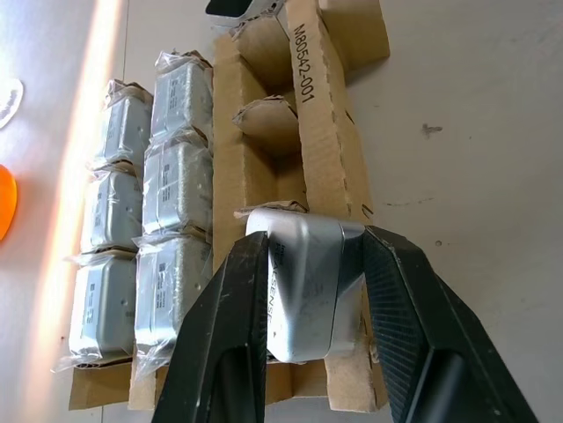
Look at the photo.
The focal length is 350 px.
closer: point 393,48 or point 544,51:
point 544,51
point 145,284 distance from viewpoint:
13.4 centimeters
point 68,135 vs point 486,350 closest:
point 486,350
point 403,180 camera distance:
14.6 centimeters
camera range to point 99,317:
14.7 centimeters
